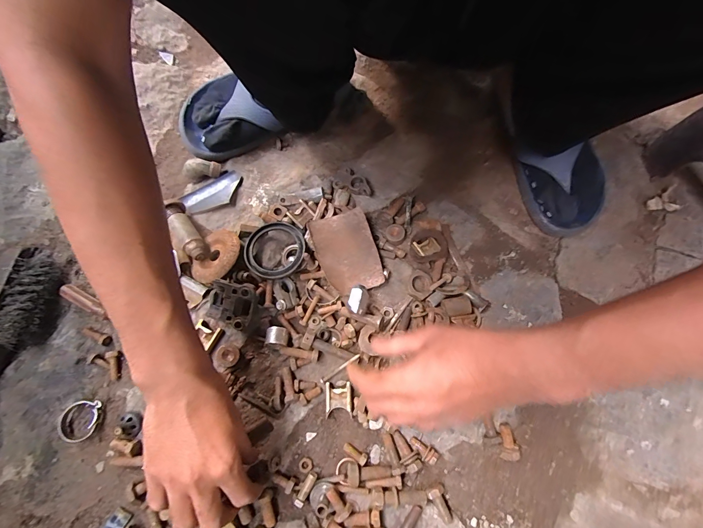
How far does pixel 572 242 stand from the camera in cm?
43.4

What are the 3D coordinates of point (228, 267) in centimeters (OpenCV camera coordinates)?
(-14.4, 0.4, 39.3)

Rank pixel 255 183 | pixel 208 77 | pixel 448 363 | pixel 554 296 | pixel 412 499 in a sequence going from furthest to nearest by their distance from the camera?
pixel 208 77, pixel 255 183, pixel 554 296, pixel 412 499, pixel 448 363

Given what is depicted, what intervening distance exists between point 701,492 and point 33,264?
2.475 feet

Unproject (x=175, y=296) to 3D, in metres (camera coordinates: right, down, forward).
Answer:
(-0.138, 0.025, 0.262)

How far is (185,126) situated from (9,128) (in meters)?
0.266

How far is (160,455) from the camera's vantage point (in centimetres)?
26.1

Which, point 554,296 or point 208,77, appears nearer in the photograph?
point 554,296

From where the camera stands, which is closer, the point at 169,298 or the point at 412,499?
the point at 169,298

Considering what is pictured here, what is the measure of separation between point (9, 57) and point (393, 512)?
1.463 feet

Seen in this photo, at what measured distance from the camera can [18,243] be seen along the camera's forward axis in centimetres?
41.6

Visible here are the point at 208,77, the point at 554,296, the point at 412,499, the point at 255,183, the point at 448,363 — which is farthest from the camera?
the point at 208,77

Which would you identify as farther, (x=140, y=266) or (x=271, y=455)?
(x=271, y=455)

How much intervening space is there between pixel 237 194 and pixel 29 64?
27.0cm

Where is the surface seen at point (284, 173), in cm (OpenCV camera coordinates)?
(-9.1, -12.2, 45.2)

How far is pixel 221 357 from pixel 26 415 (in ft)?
0.645

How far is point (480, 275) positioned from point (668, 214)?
273 millimetres

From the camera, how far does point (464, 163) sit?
48.7cm

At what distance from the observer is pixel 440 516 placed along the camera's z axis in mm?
324

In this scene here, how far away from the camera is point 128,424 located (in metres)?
0.338

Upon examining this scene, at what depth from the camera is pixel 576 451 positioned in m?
0.354

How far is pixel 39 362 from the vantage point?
359 mm

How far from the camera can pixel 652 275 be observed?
417mm
